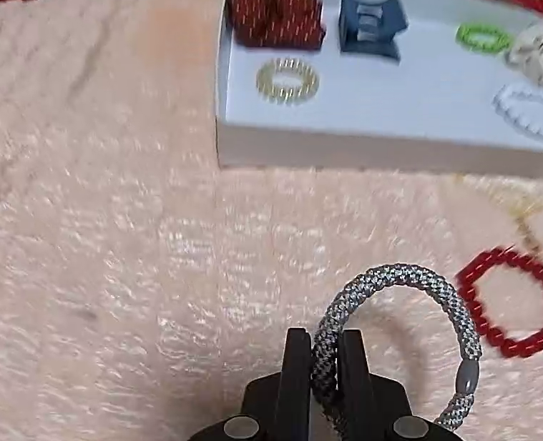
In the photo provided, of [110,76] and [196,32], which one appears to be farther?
[196,32]

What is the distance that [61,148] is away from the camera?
24.3 cm

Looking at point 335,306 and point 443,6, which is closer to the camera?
point 335,306

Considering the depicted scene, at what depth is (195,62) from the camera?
29.7cm

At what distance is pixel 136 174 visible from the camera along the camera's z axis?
0.234m

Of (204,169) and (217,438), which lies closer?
(217,438)

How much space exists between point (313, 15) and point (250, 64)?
0.208 feet

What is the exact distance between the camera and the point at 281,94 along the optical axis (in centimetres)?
27.7

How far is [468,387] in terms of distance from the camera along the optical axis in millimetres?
122

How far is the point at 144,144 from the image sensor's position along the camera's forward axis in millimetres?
247

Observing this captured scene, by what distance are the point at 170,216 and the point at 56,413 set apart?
0.110m

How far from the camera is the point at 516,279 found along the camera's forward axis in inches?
8.20

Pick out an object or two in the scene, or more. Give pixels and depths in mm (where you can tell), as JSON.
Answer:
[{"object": "grey braided bracelet", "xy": [398, 280]}, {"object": "white tray", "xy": [433, 148], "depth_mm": 232}, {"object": "bed cover", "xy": [111, 273], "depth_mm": 198}, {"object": "red bead bracelet", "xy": [514, 301]}]

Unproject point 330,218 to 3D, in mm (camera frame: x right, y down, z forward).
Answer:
(30, -1, 224)

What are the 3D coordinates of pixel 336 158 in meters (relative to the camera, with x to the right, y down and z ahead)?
(0.035, -0.034, 0.238)

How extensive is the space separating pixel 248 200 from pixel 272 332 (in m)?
0.073

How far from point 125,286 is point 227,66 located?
0.559 feet

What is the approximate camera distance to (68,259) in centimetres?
20.0
